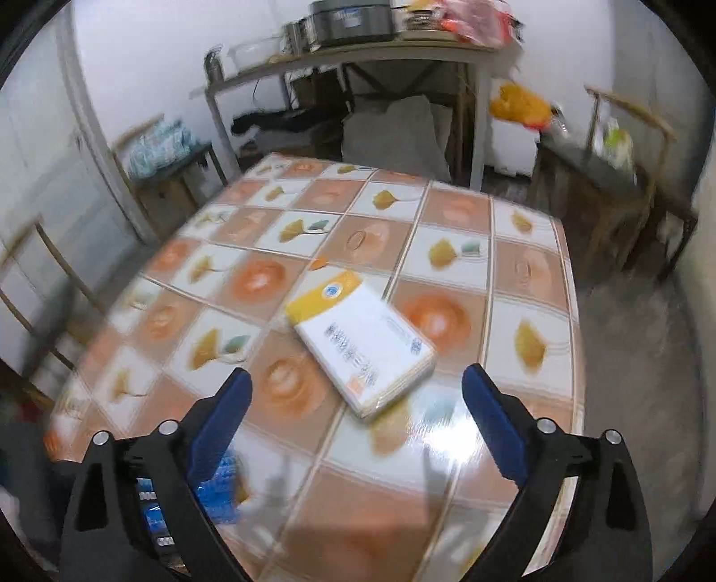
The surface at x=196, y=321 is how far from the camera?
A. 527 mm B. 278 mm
B. 278 mm
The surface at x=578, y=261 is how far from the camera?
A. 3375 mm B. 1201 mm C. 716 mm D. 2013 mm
C. 716 mm
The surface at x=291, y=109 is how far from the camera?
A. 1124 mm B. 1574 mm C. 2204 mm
A. 1124 mm
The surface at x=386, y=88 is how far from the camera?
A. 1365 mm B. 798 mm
A. 1365 mm
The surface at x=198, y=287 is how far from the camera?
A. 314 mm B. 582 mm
A. 314 mm
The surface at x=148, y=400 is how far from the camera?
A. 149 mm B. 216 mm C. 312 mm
B. 216 mm
